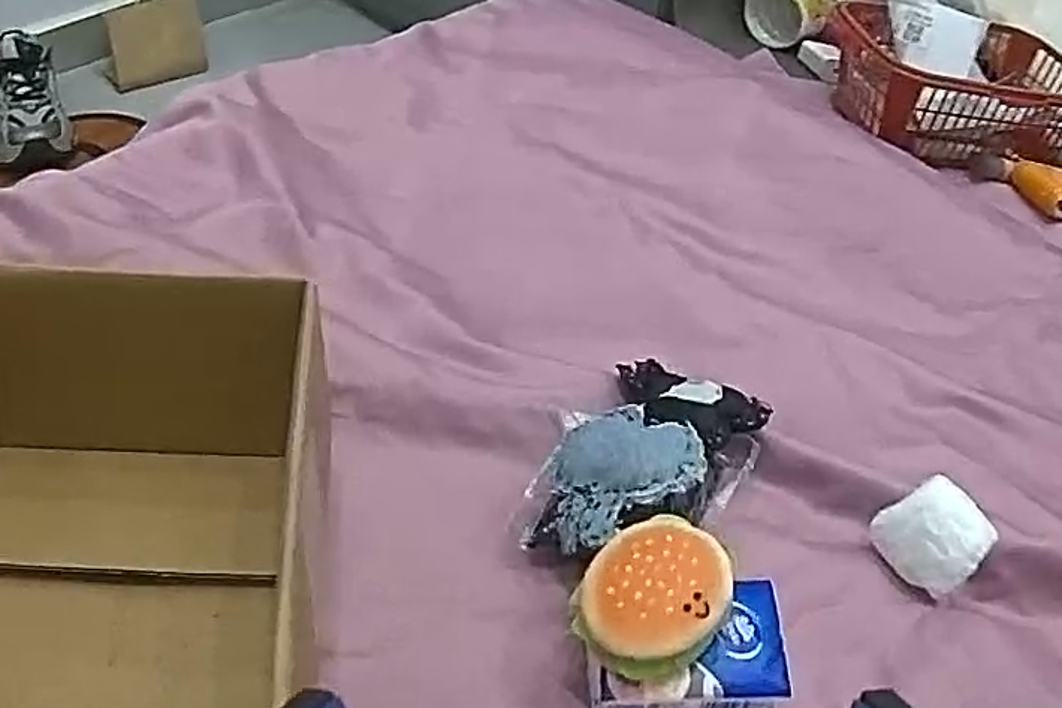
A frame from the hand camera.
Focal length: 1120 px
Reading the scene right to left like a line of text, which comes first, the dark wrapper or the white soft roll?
the white soft roll
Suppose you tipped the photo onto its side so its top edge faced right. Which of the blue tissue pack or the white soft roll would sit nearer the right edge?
the white soft roll
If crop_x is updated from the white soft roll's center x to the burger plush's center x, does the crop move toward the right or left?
left
